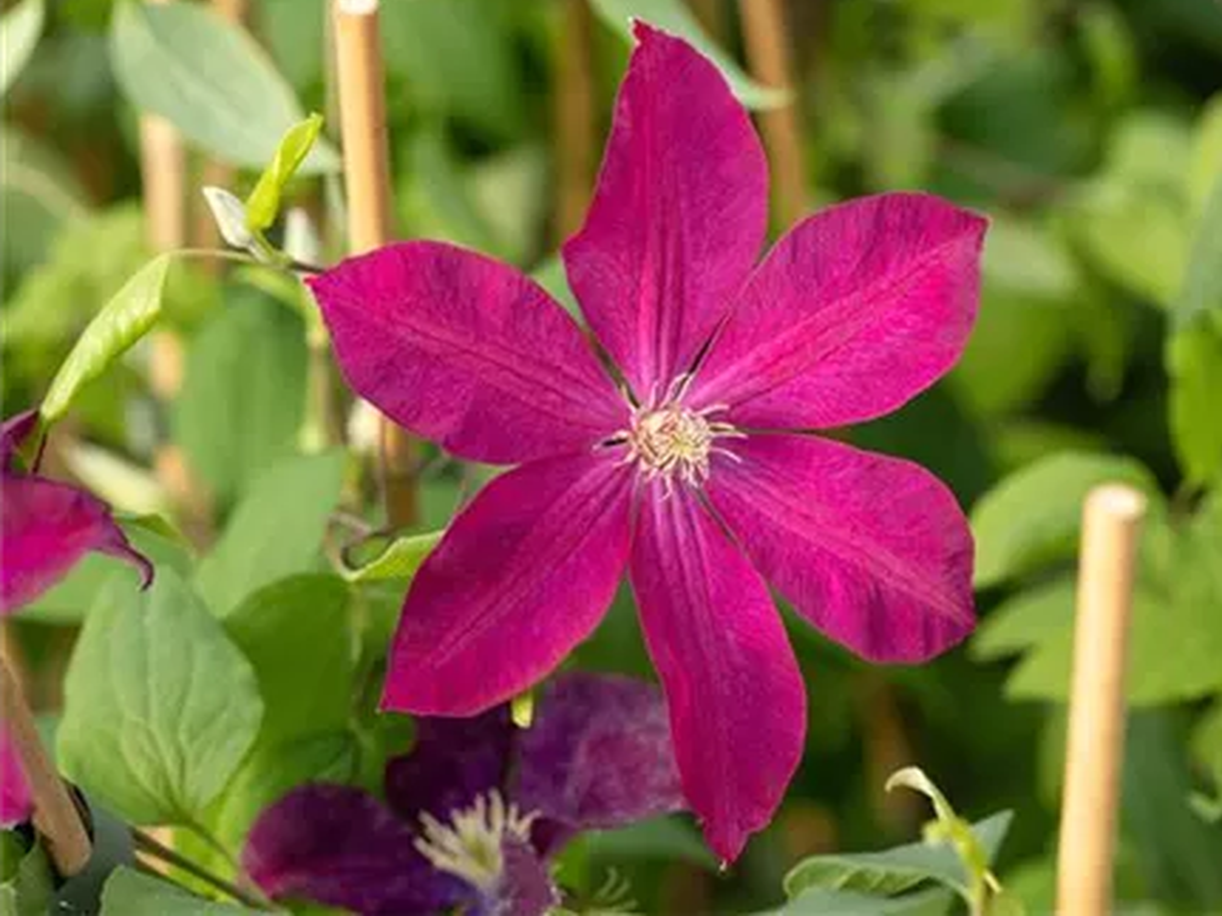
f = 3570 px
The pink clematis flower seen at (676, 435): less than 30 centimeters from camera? No.
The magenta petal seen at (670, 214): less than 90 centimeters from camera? Yes.
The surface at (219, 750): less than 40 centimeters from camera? No.
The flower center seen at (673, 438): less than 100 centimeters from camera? Yes.
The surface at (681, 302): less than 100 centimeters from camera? Yes.
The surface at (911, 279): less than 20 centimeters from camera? No.
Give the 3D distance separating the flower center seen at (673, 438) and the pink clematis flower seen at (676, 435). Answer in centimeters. 0.1 centimeters.
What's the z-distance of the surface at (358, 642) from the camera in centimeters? 64.2 centimeters.
